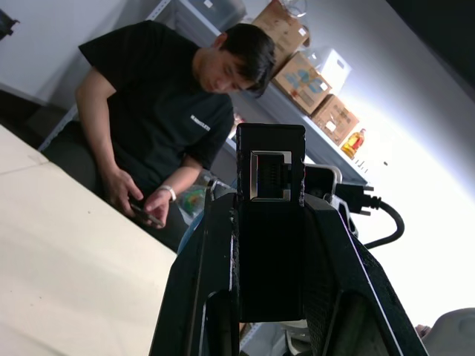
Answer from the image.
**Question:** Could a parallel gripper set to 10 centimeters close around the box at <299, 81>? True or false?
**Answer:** False.

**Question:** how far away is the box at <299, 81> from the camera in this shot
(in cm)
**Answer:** 143.6

